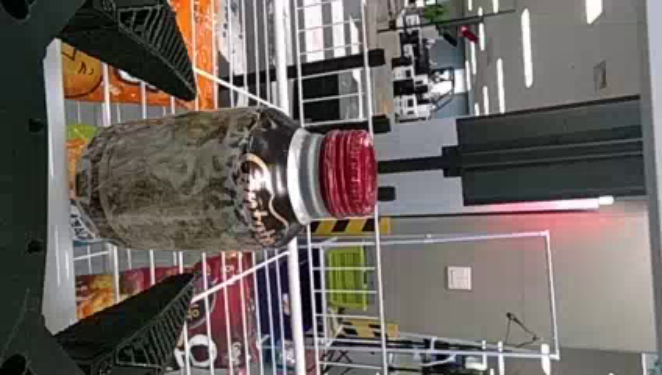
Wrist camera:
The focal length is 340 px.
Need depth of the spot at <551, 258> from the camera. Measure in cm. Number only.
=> 175
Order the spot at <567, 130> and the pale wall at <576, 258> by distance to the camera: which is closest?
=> spot at <567, 130>
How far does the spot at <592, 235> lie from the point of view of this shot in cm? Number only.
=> 171
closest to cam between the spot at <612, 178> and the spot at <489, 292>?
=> spot at <612, 178>
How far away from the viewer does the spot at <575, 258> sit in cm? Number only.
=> 173
